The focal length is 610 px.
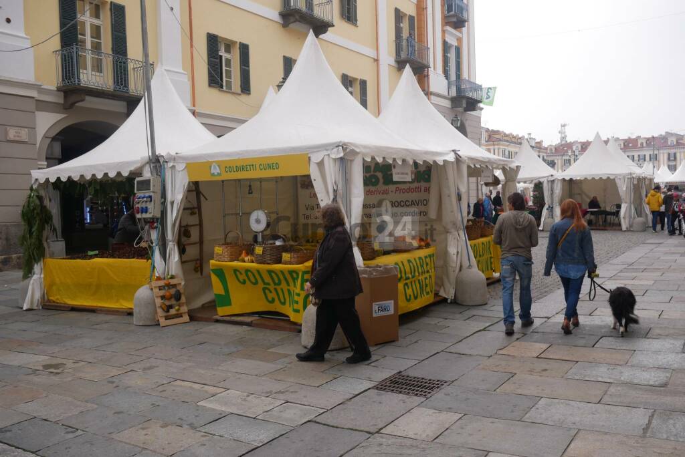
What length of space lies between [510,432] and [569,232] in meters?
3.38

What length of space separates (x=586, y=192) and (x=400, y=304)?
22.3 metres

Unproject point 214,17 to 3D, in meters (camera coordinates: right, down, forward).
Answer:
(-4.02, -6.65, 19.22)

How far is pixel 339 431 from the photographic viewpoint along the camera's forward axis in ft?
14.6

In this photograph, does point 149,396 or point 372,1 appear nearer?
point 149,396

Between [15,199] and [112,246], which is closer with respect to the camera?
[112,246]

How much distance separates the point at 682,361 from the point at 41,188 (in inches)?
370

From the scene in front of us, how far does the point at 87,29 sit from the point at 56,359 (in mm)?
12062

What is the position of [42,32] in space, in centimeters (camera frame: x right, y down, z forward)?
(-731, -478, 1491)

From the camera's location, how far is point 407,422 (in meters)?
4.59

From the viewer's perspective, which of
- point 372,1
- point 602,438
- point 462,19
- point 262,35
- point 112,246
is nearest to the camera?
point 602,438

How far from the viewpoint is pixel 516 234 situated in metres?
7.16

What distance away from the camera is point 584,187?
27609 millimetres

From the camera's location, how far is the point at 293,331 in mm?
7750

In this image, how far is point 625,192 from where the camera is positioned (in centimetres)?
2334

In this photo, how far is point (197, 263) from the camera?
31.1 ft

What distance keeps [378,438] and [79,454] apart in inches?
79.9

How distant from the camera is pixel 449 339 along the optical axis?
720 cm

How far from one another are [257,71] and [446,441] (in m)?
18.5

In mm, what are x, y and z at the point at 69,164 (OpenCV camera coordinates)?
(-4355, -1021, 9773)

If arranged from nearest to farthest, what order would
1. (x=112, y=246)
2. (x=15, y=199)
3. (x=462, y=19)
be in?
1. (x=112, y=246)
2. (x=15, y=199)
3. (x=462, y=19)

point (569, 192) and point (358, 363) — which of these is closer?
point (358, 363)

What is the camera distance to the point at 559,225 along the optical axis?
7.10 m
